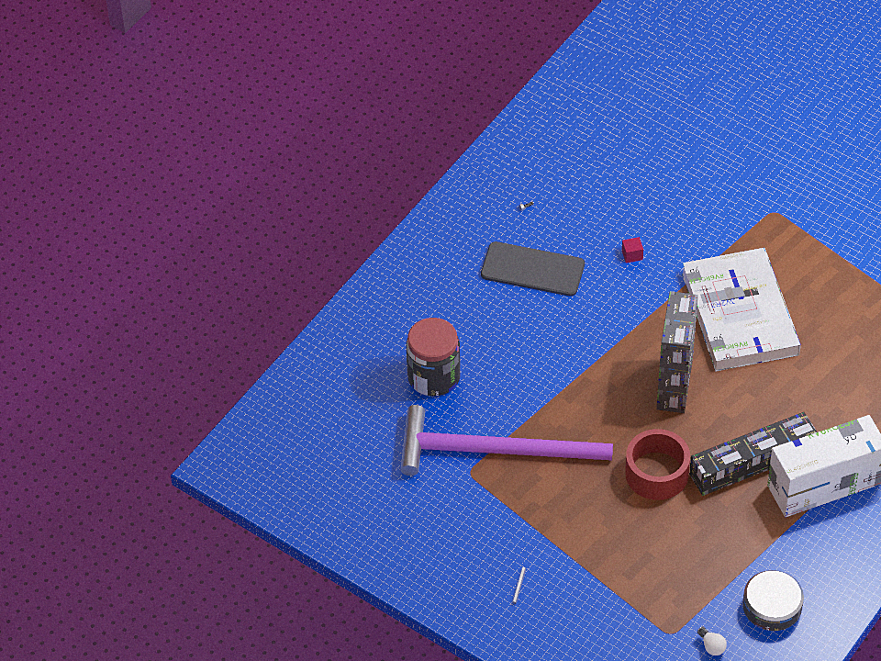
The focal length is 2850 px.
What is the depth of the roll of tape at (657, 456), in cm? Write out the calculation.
Physical span: about 10.6 cm
Endpoints: (655, 499), (659, 429)
Span in pixels = sqrt((659 - 655)^2 + (499 - 429)^2) = 70 px
Distance = focal length * physical span / span in pixels = 2850 * 10.6 / 70 = 431.6 cm
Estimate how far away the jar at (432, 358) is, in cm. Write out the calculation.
Physical span: about 11.9 cm
Endpoints: (431, 317), (434, 395)
Span in pixels = sqrt((434 - 431)^2 + (395 - 317)^2) = 78 px
Distance = focal length * physical span / span in pixels = 2850 * 11.9 / 78 = 434.8 cm
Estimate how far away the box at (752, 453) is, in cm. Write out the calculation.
Physical span: about 19.8 cm
Endpoints: (691, 478), (815, 428)
Span in pixels = sqrt((815 - 691)^2 + (478 - 428)^2) = 134 px
Distance = focal length * physical span / span in pixels = 2850 * 19.8 / 134 = 421.1 cm
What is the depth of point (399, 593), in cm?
410.3
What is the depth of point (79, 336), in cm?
554.9
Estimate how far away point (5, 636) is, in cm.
514.5
